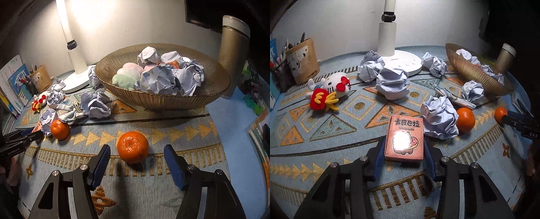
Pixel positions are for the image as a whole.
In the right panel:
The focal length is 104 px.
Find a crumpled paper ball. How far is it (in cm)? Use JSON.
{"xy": [439, 118], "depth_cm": 11.3}
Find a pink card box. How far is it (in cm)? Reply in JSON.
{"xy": [405, 136], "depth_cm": 11.3}
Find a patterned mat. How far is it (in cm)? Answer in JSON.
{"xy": [320, 152], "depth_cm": 10.2}
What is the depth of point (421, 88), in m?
0.205
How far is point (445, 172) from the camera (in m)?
0.064
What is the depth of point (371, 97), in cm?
17.5
